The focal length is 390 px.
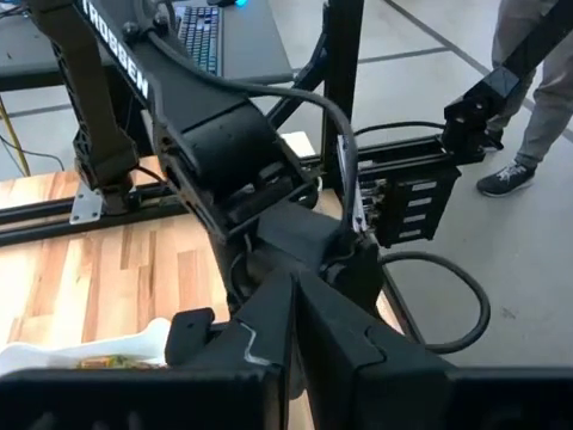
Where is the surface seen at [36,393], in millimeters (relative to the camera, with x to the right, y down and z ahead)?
(-23, 16, 33)

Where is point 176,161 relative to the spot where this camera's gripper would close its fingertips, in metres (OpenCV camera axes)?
(-0.071, -0.053, 0.128)

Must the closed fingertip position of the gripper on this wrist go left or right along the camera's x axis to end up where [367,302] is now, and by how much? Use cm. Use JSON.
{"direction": "right", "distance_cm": 4.9}

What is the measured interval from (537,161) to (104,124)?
76.00 inches

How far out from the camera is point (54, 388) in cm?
3.3

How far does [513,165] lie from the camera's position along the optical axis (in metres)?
1.892

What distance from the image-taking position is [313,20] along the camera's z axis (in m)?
3.196

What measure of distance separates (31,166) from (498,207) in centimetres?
245.0

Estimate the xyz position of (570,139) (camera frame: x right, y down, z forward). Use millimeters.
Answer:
(1504, -404, 2169)

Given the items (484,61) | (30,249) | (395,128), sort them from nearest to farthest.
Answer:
(30,249)
(395,128)
(484,61)

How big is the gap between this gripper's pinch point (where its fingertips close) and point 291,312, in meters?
0.029

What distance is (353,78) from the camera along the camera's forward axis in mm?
547

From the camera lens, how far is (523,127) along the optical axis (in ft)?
7.401

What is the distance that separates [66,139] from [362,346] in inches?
104.87

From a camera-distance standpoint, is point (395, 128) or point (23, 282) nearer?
point (23, 282)

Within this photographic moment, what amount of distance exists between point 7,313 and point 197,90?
1.542 feet

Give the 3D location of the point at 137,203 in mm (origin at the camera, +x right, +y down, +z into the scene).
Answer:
(-249, -19, 630)

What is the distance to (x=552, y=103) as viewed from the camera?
1.643m

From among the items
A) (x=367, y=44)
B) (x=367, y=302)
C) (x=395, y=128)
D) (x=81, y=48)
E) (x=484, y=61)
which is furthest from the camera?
(x=367, y=44)

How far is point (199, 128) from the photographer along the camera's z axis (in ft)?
0.780

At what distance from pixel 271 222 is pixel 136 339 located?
0.925 ft

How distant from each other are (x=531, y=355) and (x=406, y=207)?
3.180ft

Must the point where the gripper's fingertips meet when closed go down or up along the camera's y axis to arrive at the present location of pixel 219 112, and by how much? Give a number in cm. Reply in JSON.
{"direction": "up", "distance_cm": 8.6}

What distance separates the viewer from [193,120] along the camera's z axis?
240 mm

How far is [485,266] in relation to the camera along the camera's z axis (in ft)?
5.220

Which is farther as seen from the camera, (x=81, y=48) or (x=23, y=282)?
(x=23, y=282)

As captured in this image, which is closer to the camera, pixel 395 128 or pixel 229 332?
pixel 229 332
